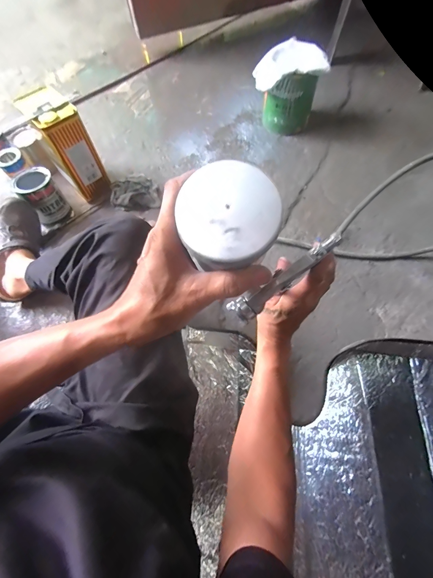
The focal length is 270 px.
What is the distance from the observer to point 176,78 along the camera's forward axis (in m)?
1.147

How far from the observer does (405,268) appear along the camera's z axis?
2.290ft

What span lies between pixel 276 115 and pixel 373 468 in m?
1.001

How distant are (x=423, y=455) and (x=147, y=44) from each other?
67.01 inches

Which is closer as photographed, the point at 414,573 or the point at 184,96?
the point at 414,573

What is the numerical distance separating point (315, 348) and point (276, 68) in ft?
2.725

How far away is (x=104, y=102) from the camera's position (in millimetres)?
1073

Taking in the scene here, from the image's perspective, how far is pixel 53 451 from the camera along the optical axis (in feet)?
1.033

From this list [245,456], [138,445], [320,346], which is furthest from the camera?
[320,346]

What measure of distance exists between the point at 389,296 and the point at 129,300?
25.80 inches

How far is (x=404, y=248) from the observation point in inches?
28.51

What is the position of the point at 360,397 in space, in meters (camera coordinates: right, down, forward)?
(0.278, 0.210, 0.527)

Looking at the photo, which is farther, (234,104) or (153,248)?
(234,104)

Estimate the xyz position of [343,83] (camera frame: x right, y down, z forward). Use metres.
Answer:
(0.498, -0.804, 1.066)

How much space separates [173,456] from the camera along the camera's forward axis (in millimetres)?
434

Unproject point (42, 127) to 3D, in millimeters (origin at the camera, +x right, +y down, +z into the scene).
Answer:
(-416, -385, 651)

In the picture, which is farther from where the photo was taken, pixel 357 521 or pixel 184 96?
pixel 184 96

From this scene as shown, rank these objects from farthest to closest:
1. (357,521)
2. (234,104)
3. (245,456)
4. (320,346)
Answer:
(234,104) → (320,346) → (357,521) → (245,456)

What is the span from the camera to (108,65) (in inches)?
47.37

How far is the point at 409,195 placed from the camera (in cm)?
77.2

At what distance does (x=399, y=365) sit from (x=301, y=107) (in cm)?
82.3

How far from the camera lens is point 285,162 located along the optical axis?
0.910m

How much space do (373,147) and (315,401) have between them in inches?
32.68
